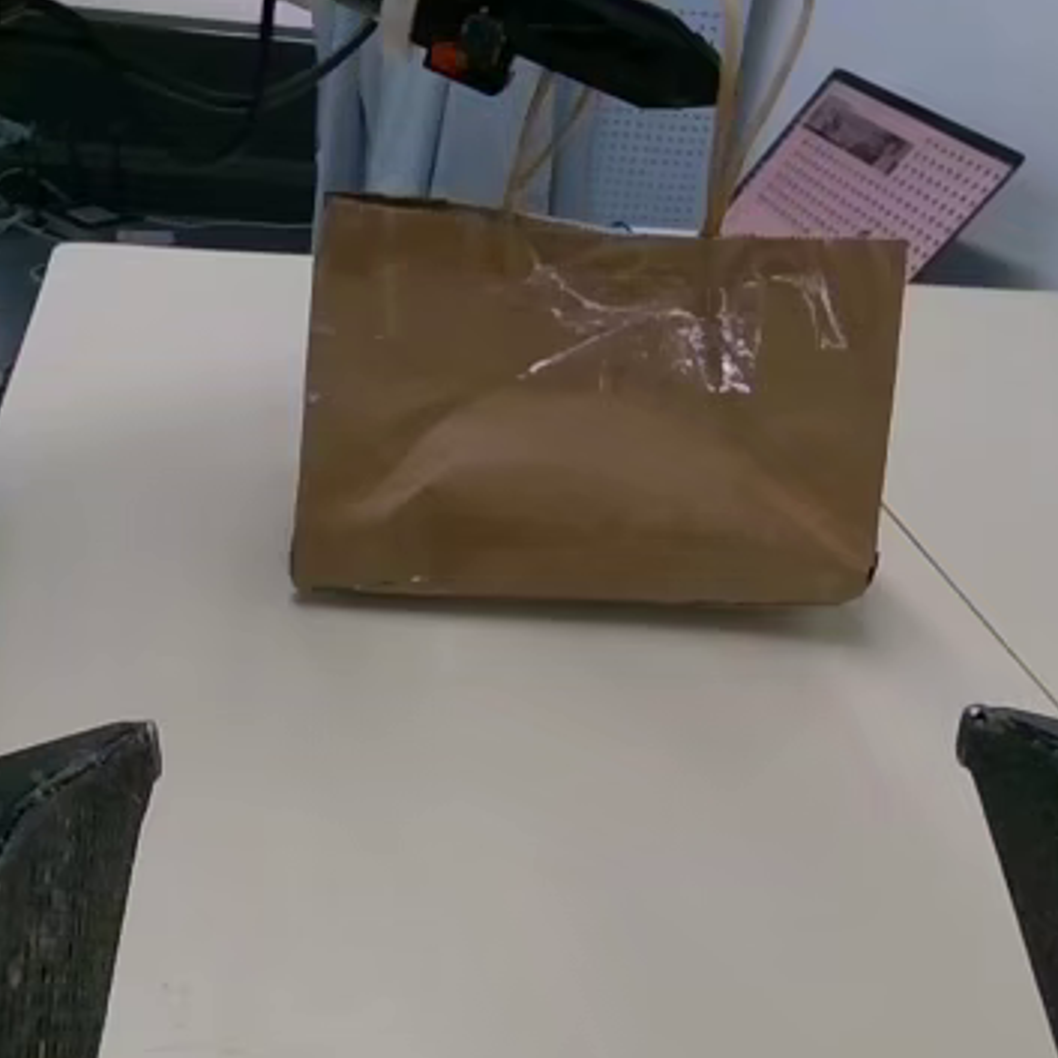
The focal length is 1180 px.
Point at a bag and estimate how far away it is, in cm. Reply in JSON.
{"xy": [558, 409], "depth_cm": 38.8}
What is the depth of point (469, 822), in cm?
32.0
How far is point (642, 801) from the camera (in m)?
0.333
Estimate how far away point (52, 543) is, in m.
0.406
